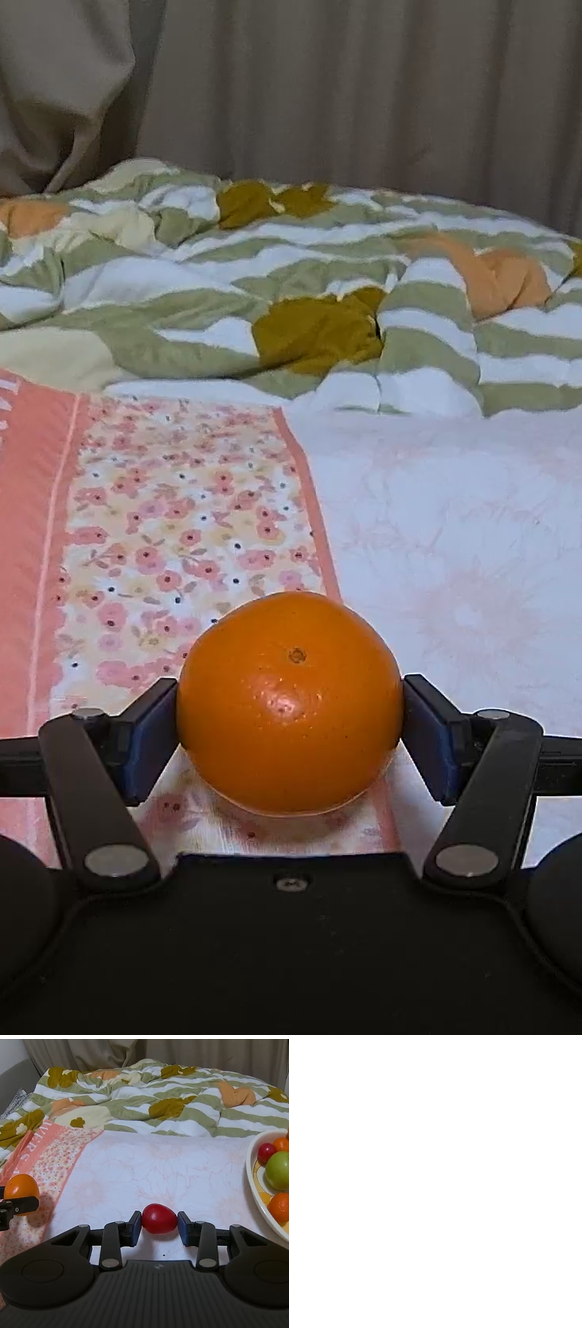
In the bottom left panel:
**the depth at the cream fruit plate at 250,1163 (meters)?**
0.176 meters.

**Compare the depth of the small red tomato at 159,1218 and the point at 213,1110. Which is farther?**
The point at 213,1110.

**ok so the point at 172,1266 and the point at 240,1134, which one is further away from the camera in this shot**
The point at 240,1134.

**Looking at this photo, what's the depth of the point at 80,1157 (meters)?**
0.267 meters.

